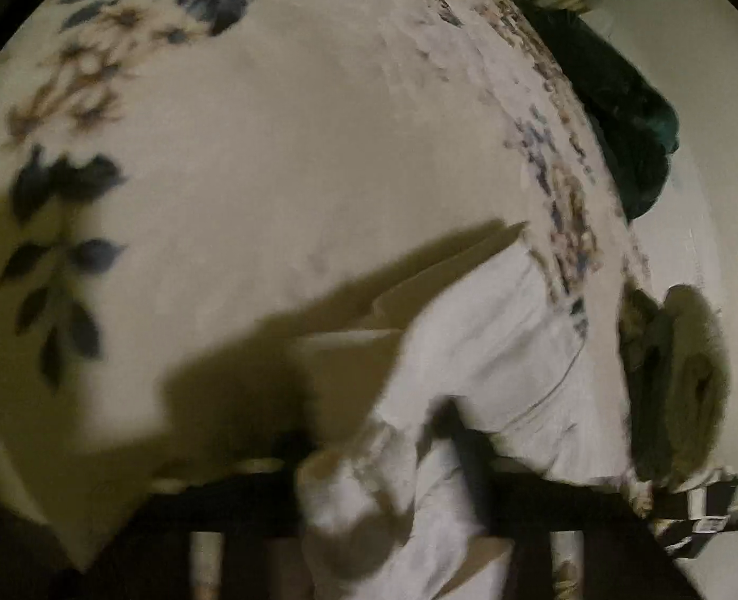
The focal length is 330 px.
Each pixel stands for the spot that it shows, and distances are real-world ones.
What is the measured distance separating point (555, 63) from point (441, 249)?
96.2cm

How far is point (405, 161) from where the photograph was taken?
0.141m

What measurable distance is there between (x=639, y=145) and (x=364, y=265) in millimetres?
1143

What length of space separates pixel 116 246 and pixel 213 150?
44 millimetres

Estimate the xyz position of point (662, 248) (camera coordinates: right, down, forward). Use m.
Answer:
(1.581, -0.314, 1.225)

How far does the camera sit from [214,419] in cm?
8.0

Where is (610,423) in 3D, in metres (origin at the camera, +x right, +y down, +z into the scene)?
(0.277, 0.139, 0.281)

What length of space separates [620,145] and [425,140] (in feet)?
3.451

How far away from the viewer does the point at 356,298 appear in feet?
0.377

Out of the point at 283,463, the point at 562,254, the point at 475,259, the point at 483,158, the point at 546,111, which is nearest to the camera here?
the point at 283,463

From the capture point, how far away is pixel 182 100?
0.084m

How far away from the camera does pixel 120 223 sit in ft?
0.233

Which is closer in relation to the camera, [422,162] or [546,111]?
[422,162]

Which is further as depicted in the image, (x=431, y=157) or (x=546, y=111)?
(x=546, y=111)

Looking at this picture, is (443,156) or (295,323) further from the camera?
(443,156)

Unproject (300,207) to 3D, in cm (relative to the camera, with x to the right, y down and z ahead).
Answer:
(-2.4, -3.2, 10.8)

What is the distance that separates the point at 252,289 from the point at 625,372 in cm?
50.3

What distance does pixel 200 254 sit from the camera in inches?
3.38

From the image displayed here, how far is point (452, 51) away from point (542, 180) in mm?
135

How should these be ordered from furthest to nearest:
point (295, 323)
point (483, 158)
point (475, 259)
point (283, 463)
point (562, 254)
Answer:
1. point (562, 254)
2. point (483, 158)
3. point (475, 259)
4. point (295, 323)
5. point (283, 463)

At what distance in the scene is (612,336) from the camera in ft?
1.089

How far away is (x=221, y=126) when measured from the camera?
9.3cm

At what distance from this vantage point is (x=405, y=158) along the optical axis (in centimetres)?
14.2
